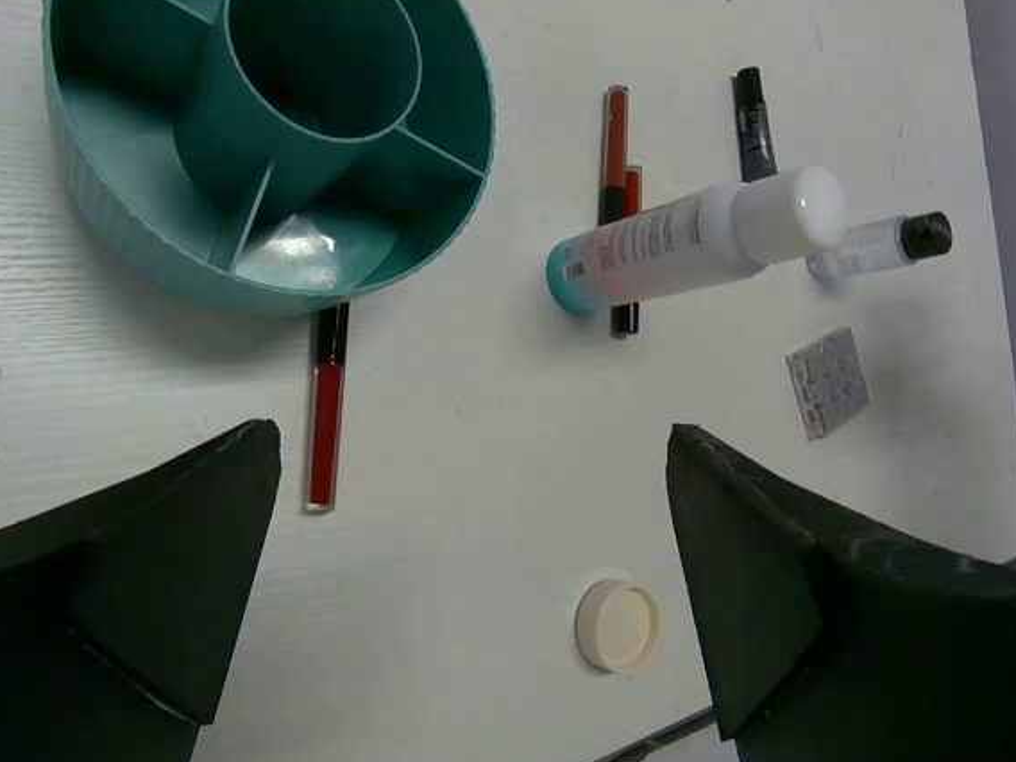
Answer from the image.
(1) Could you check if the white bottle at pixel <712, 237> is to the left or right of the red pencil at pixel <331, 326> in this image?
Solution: Right.
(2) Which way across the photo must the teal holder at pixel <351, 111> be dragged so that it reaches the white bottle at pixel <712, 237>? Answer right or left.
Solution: Right.
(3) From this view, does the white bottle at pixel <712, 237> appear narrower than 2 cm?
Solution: No.
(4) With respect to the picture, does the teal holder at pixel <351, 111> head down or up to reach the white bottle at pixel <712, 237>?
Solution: Down.
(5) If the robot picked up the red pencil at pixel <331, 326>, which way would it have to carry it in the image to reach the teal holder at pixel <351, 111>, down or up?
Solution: Up.
